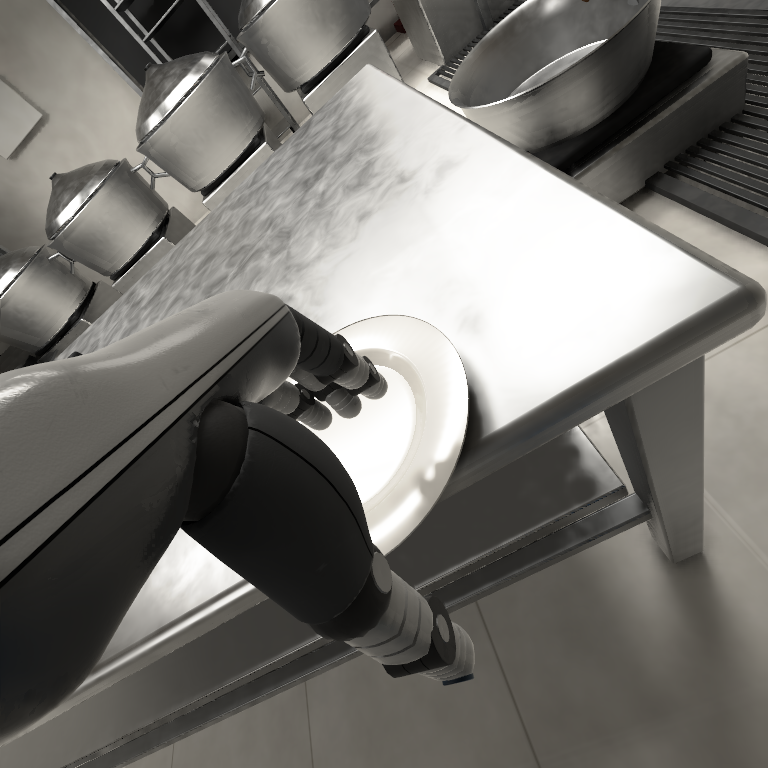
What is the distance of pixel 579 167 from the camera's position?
133.1 cm

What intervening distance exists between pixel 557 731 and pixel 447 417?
0.936m

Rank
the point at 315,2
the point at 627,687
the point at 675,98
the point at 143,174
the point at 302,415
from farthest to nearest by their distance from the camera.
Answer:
the point at 143,174 > the point at 315,2 > the point at 675,98 > the point at 627,687 > the point at 302,415

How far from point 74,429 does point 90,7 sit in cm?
558.0

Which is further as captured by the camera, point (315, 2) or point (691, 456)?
point (315, 2)

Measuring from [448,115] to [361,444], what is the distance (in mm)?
546

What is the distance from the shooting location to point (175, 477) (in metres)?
0.083

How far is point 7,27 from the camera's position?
3.612m

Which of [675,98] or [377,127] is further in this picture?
[675,98]

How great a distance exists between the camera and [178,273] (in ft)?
3.380

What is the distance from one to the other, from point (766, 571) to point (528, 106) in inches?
53.85

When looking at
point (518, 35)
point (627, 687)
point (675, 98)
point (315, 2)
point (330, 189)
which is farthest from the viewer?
point (315, 2)

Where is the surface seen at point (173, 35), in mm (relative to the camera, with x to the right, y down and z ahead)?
(-2051, -3395, 3859)

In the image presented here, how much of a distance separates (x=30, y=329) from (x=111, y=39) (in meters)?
2.869

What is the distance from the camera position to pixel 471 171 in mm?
497

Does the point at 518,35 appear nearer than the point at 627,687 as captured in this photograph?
No

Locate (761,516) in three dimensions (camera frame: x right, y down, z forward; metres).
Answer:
(0.788, 0.276, 0.826)

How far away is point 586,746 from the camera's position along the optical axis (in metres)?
0.801

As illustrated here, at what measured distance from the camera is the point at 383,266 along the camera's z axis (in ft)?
1.643

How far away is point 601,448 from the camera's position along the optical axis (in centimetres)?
106.4

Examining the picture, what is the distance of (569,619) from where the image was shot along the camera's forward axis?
919 mm

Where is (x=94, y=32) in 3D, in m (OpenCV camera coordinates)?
(-2.717, -3.299, 3.718)

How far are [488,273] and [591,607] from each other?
2.922 feet
